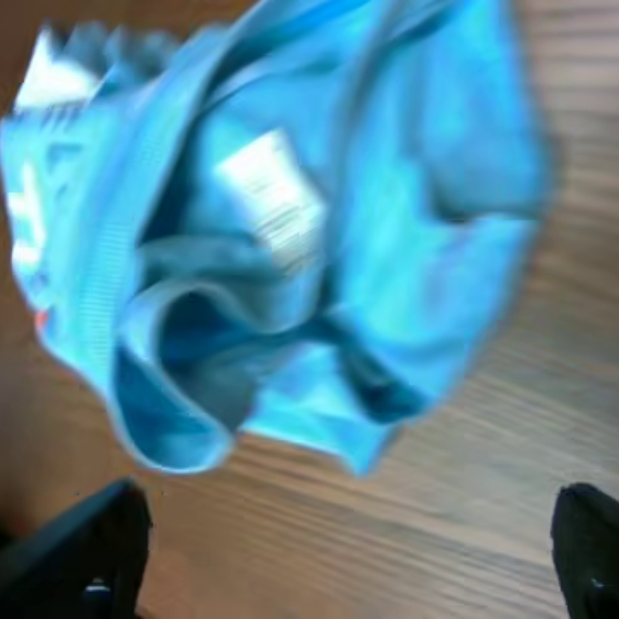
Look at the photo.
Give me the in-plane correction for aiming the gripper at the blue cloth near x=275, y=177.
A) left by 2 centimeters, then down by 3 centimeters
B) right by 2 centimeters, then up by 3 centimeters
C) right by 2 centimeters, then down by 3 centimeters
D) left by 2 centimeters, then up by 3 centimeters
D
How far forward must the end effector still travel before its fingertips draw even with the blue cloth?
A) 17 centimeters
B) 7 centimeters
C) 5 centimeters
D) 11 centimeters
D
